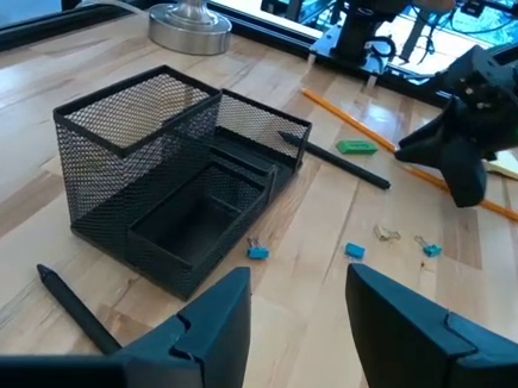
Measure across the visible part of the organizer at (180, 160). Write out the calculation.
Actual size ≈ 15.5 cm
Opposite edges: (70, 103), (256, 218)
Apparent size = √((256 - 70)² + (218 - 103)²) = 219 px
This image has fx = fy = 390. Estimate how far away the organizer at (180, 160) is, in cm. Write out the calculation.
Depth = focal length · actual size / apparent size = 390 · 15.5 / 219 = 27.6 cm
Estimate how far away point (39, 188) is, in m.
0.308
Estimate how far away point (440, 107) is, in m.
0.629
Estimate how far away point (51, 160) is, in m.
0.336
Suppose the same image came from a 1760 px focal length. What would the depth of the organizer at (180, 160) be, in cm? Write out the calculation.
Depth = focal length · actual size / apparent size = 1760 · 15.5 / 219 = 124.6 cm
